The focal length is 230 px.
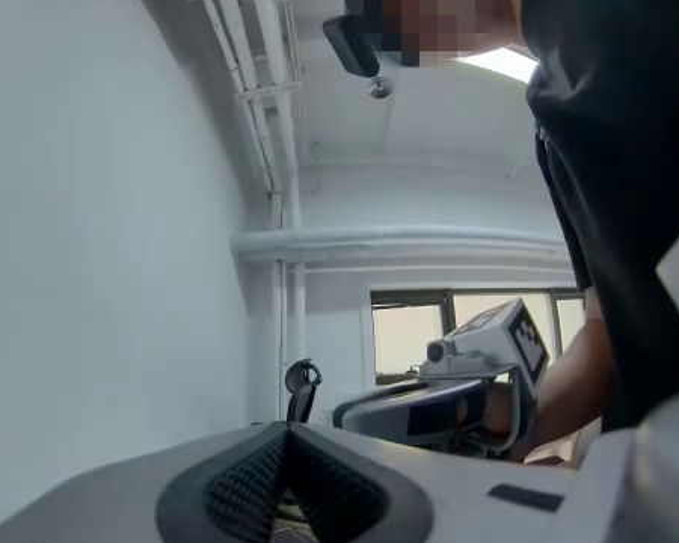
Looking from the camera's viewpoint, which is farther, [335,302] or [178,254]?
[335,302]

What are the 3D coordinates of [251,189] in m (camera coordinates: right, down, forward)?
(-0.909, -0.916, 2.318)

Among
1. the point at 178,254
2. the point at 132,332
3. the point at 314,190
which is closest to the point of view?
the point at 132,332

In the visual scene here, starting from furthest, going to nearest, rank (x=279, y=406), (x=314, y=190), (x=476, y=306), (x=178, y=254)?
(x=476, y=306)
(x=314, y=190)
(x=279, y=406)
(x=178, y=254)

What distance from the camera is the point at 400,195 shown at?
8.026 ft

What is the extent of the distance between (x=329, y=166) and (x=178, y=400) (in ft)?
8.387

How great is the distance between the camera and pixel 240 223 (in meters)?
1.949

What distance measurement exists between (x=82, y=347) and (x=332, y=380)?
6.181ft

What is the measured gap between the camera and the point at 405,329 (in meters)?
2.507

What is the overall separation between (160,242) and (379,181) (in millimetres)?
2209

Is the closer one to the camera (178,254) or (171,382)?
(171,382)

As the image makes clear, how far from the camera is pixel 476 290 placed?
2.712 m

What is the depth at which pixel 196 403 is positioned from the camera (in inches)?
37.27

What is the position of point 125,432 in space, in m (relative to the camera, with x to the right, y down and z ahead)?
(-0.722, 0.545, 0.443)

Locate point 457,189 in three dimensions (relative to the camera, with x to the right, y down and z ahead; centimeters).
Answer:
(136.5, -95.4, 258.6)

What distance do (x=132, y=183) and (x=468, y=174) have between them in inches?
127.45

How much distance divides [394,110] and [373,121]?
0.243 m

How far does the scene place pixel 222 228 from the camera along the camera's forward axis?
61.66 inches

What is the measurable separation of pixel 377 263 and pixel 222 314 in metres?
1.538

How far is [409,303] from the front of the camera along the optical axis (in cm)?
253.7

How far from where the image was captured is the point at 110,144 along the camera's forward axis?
0.529m

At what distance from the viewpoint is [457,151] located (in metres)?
2.684

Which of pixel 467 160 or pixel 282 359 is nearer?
pixel 282 359
